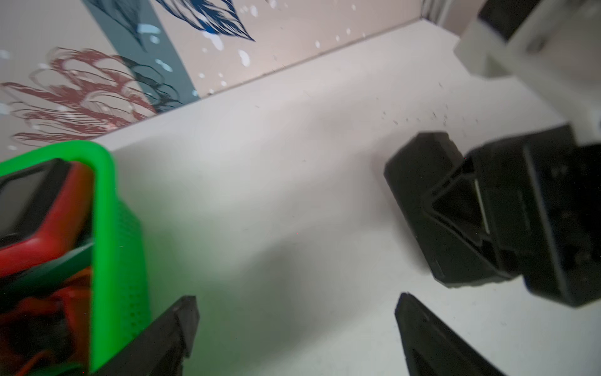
> If the gripper moves 3 cm in the direction it points, is it still short of the basket at pixel column 110, row 228, or not?
Yep
> How much does the wrist need to advance for the fingertips to be even with the red meter at pixel column 55, row 208 (cm)?
7.1 cm more.
> How far to the left or right of where the gripper is pointing is the red meter at pixel column 55, row 208 (cm)?
Something like 18.1 cm left.
> Which way should the end effector shift to line up with the basket at pixel column 110, row 228, left or right?
For the basket at pixel column 110, row 228, it's left.
> how far is the red meter at pixel column 55, row 208 off the gripper line vertically in the hand cam
Give it in cm.
Approximately 0.1 cm up.
